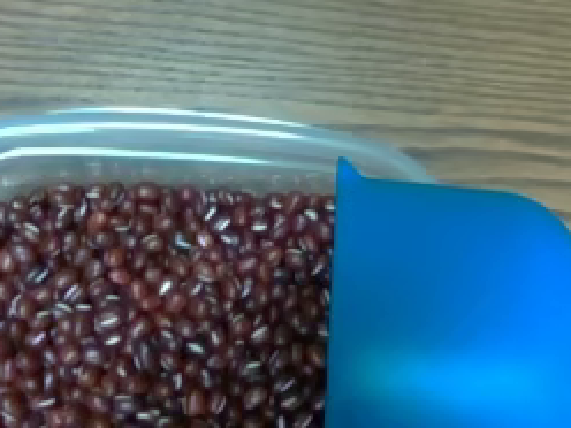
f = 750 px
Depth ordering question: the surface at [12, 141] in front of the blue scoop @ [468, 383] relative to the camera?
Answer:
no
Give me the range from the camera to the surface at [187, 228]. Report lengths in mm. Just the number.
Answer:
228
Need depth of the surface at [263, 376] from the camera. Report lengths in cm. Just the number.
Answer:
21.8
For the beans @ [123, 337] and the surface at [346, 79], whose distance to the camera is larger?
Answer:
surface at [346, 79]
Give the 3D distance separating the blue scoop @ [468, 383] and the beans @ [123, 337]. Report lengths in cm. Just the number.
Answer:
13.9
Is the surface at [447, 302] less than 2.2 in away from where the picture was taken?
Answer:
no
